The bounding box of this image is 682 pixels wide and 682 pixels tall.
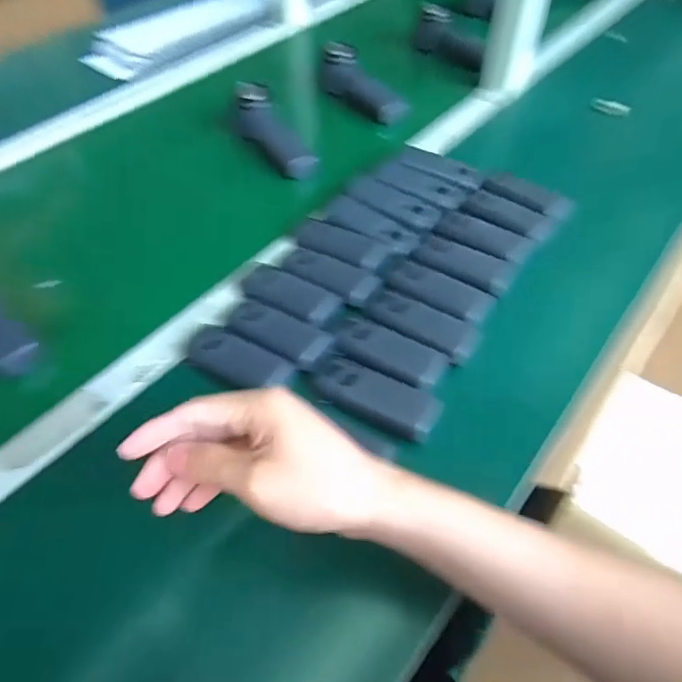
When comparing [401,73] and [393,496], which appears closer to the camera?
[393,496]

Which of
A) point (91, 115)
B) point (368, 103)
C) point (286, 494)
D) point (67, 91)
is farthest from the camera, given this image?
point (67, 91)

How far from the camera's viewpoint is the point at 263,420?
275 mm

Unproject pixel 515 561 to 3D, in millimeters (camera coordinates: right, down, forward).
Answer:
(93, 117, 264)

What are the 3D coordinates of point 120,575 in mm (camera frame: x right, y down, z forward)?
(-347, 369, 784)

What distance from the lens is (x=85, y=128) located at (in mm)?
761

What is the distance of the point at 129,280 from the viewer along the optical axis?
897mm

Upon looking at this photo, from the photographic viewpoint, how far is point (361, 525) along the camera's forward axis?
261 millimetres

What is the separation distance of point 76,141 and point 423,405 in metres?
0.699

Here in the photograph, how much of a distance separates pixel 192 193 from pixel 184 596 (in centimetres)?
70.2

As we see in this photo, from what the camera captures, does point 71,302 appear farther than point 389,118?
Yes

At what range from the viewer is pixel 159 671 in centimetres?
79.0

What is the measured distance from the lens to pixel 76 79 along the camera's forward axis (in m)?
1.039

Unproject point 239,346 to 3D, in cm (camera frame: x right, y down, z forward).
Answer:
(-9.1, 0.5, 44.6)

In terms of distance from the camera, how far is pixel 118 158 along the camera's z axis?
0.826 metres

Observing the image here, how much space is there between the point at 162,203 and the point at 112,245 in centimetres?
11.3

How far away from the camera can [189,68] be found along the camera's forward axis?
84.9 centimetres

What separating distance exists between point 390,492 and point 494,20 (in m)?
0.682

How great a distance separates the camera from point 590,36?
84.4 centimetres

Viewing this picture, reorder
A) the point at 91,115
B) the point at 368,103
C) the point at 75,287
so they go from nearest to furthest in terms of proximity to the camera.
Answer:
the point at 368,103 < the point at 91,115 < the point at 75,287

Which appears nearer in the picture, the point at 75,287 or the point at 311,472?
the point at 311,472

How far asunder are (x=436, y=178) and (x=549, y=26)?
2.392 ft

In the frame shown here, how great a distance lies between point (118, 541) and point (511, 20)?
947 millimetres
